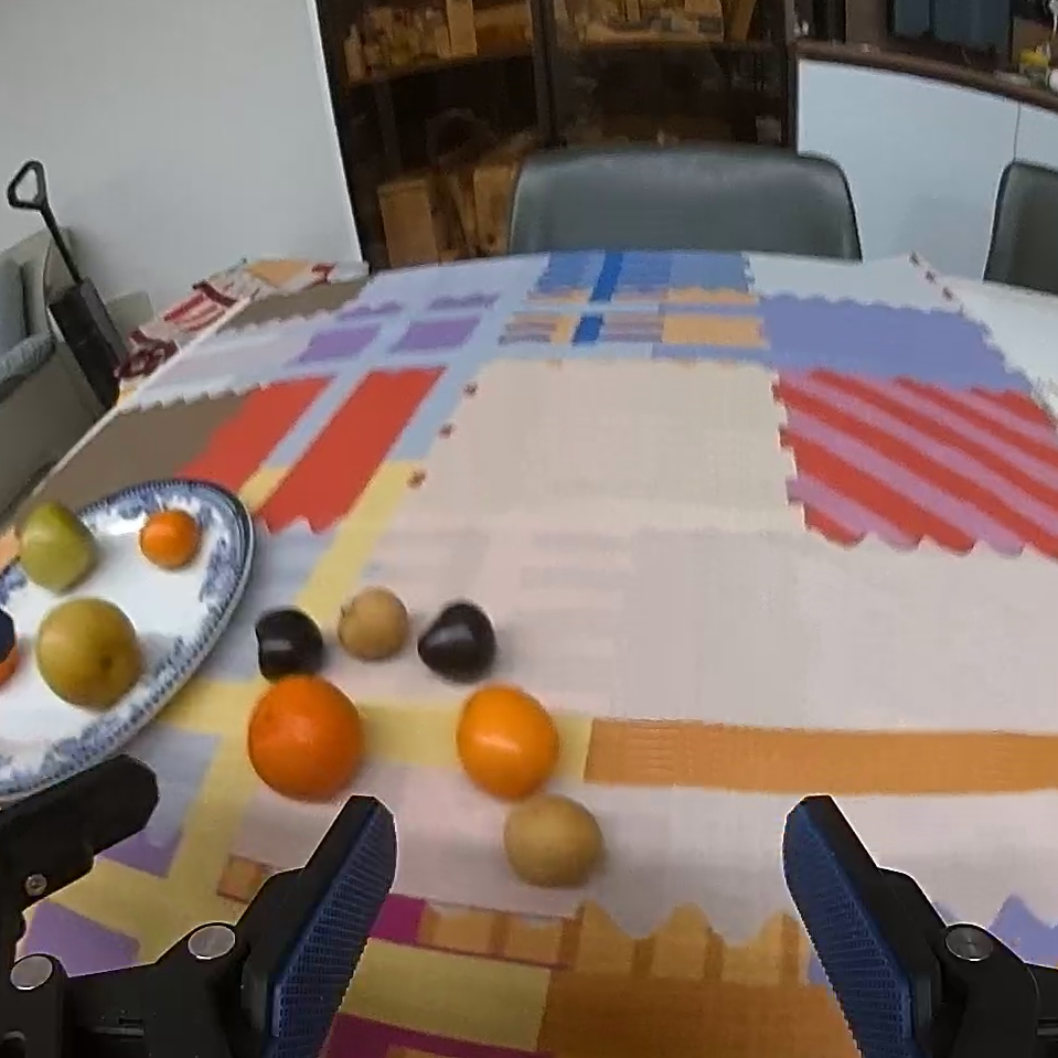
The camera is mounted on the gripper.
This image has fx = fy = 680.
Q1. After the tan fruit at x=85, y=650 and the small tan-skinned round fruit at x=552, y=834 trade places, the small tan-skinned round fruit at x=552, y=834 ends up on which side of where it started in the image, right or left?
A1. Left.

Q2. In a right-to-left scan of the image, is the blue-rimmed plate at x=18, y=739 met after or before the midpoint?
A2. After.

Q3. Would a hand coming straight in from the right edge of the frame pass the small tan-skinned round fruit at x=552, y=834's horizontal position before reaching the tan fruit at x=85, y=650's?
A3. Yes.

